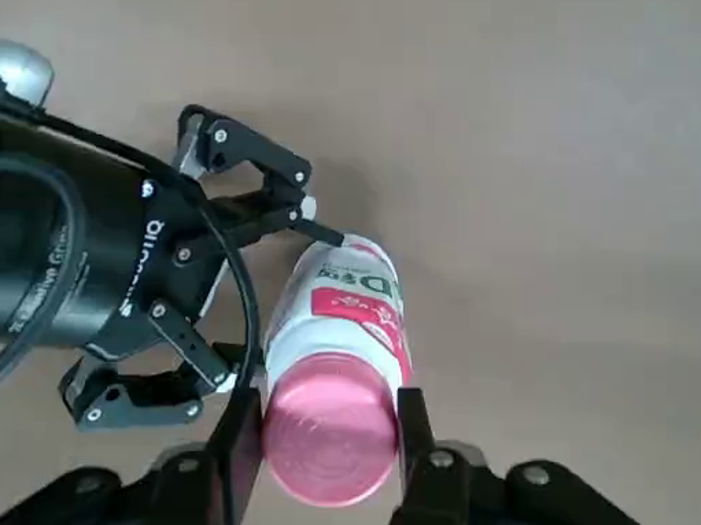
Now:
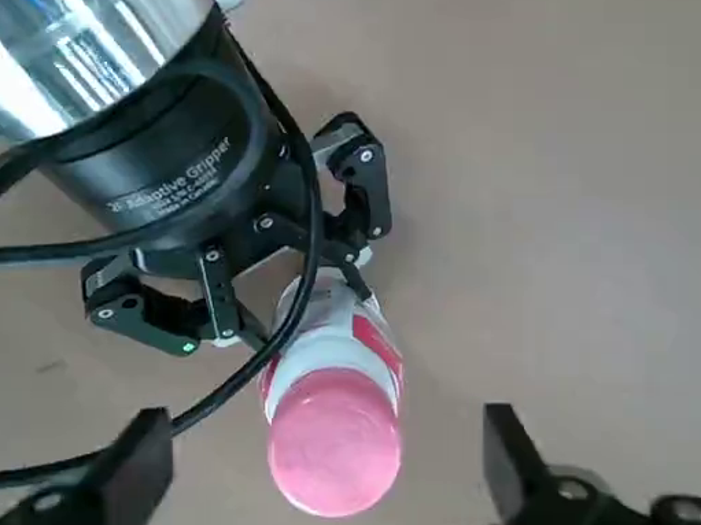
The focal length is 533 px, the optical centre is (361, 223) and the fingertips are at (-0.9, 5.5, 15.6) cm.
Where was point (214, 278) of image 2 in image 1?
[174, 332]
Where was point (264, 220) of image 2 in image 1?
[180, 252]
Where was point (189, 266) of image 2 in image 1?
[150, 333]
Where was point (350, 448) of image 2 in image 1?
[340, 435]
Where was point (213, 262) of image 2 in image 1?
[163, 317]
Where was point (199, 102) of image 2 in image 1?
[11, 195]
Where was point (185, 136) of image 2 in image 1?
[27, 226]
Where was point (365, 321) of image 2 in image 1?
[324, 290]
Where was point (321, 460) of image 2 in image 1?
[319, 454]
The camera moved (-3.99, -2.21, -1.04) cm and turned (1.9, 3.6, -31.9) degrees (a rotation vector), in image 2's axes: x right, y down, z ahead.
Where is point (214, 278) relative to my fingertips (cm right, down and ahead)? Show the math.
Match in image 1: (174, 332)
Lens distortion: small
With the camera's turn undone = (174, 332) rotated by (-1.9, -3.6, 31.9) degrees = (101, 224)
Shift in x = 101 - 214 = -113 px
Pixels from centre = 101 - 361 = -260 px
Depth = (focal length · move right - pixels from centre · move ahead) / shift = (533 · (-3.99) - (-260) · (-1.04)) / (-113) = (-2126.67 - 270.4) / (-113) = -2397.07 / (-113) = 21.2 cm
Right of the camera = (x - centre x) · depth / focal length = (214 - 361) · 21.2 / 533 = -5.8 cm
Down from the camera = (y - centre y) · depth / focal length = (278 - 223) · 21.2 / 533 = 2.2 cm
Offset = (right, down, depth) - fingertips = (-5.8, 2.2, 21.2) - (-0.9, 5.5, 15.6) = (-4.9, -3.3, 5.6) cm
Would closing now pinch that exact spot? no
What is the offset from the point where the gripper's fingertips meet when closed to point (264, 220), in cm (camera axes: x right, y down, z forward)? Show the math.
Match in image 1: (180, 252)
Lens distortion: small
With the camera's turn undone = (180, 252) rotated by (-1.9, -3.6, 31.9) degrees = (151, 158)
Shift in x = 151 - 264 = -113 px
Pixels from centre = 151 - 361 = -210 px
Depth = (focal length · move right - pixels from centre · move ahead) / shift = (533 · (-3.99) - (-210) · (-1.04)) / (-113) = (-2126.67 - 218.4) / (-113) = -2345.07 / (-113) = 20.8 cm
Right of the camera = (x - centre x) · depth / focal length = (264 - 361) · 20.8 / 533 = -3.8 cm
Down from the camera = (y - centre y) · depth / focal length = (220 - 223) · 20.8 / 533 = -0.1 cm
Offset = (right, down, depth) - fingertips = (-3.8, -0.1, 20.8) - (-0.9, 5.5, 15.6) = (-2.9, -5.6, 5.2) cm
Would closing now pinch that exact spot? no
